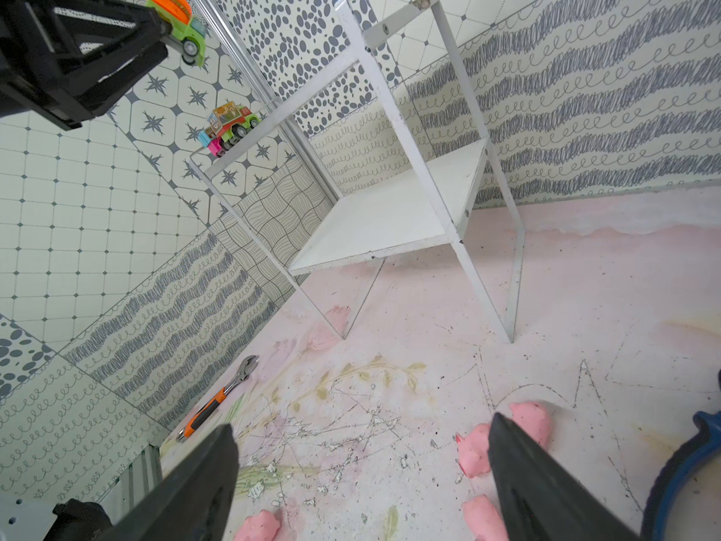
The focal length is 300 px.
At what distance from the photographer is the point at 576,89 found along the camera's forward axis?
1.328ft

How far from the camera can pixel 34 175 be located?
545mm

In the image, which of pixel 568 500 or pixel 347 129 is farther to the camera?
pixel 347 129

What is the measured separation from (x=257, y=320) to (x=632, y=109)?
82.3 centimetres

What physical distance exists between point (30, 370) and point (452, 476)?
740 mm

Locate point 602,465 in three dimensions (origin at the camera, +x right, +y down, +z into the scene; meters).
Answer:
(0.195, 0.146, 0.246)

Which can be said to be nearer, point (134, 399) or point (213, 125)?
point (213, 125)

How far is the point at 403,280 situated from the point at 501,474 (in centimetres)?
49.1

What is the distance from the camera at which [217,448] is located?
8.5 cm

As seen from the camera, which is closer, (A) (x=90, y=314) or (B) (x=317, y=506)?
(B) (x=317, y=506)

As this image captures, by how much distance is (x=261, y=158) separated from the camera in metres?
0.806

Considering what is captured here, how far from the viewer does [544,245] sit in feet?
1.452

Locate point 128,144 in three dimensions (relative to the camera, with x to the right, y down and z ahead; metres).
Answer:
(-0.485, -0.247, 0.627)

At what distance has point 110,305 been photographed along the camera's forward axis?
62.2cm

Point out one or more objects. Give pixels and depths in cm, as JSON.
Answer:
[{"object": "pink floral mat", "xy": [399, 327], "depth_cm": 49.3}]

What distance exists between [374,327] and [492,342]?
20.6 centimetres

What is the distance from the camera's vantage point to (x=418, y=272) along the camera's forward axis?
57.1cm

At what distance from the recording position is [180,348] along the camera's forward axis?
70.3 cm
